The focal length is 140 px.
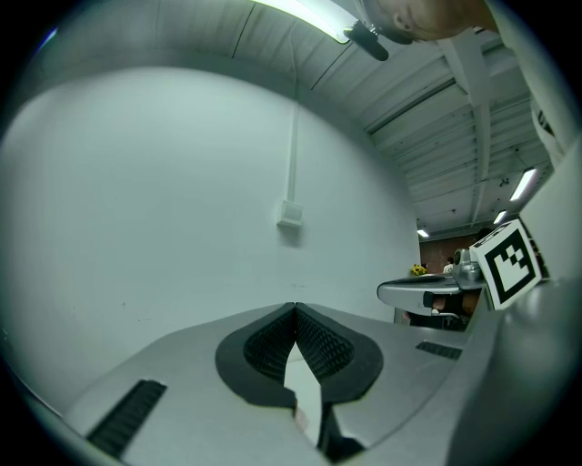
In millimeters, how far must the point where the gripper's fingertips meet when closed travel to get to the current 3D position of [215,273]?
372

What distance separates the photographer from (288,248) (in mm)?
517

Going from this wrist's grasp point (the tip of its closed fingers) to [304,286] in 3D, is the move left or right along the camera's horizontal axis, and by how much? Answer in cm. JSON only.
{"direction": "right", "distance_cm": 3.7}

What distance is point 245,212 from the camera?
0.459m

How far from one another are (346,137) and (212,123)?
38.42 inches

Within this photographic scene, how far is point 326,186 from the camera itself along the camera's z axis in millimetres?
684

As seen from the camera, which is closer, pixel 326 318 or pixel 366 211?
pixel 326 318

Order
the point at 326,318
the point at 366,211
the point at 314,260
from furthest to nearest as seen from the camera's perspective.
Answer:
1. the point at 366,211
2. the point at 314,260
3. the point at 326,318

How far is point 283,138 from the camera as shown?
60.6 centimetres

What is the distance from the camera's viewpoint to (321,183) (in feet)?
2.202

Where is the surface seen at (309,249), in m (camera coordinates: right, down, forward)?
(0.069, 0.067, 0.563)

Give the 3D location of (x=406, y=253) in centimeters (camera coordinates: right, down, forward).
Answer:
(114.4, 19.7, 113.9)

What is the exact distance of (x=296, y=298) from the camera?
49.5cm

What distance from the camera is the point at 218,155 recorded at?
1.445ft

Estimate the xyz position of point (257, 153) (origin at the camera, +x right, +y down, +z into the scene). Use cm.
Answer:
(-14.8, -34.1, 52.3)

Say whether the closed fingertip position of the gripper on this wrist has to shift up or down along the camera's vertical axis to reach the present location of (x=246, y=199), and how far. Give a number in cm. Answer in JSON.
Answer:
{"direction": "up", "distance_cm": 17.6}

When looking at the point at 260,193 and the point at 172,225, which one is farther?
the point at 260,193

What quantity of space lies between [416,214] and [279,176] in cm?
411.6

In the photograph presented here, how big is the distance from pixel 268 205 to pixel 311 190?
0.235 m

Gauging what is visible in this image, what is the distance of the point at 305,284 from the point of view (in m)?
0.524

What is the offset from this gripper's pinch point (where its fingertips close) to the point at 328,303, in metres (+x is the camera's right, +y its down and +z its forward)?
(0.152, 0.258, 0.454)

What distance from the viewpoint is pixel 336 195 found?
0.710 meters

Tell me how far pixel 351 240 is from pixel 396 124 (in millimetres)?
1480

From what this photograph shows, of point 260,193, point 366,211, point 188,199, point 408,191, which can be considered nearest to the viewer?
point 188,199

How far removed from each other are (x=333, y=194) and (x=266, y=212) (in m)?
0.393

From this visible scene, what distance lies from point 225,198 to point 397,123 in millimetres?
1810
